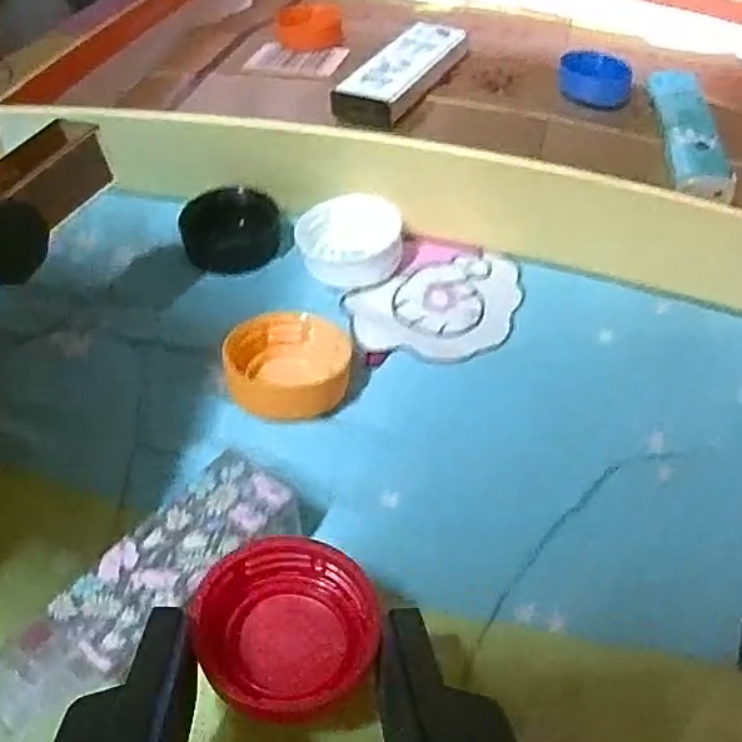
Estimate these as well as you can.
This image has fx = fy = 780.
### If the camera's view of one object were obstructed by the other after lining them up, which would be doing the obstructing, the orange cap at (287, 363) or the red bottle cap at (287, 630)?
The red bottle cap.

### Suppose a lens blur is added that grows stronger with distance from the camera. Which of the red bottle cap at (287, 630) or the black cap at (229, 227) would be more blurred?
The black cap.

